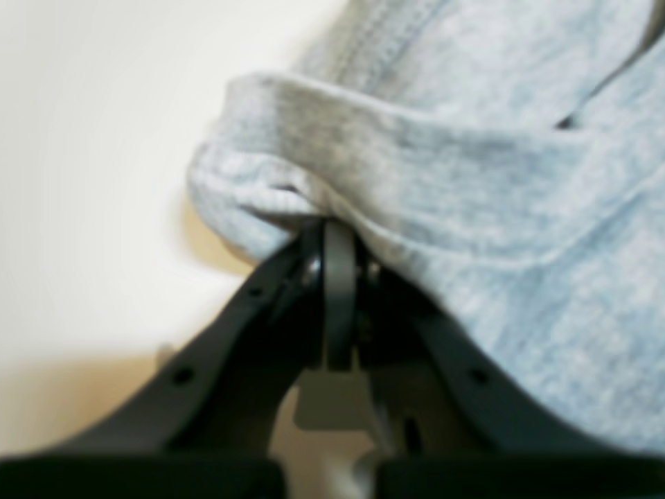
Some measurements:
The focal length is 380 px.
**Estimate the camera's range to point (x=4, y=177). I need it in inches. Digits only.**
4.4

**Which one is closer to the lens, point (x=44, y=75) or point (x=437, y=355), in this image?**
point (x=437, y=355)

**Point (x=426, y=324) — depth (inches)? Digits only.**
3.0

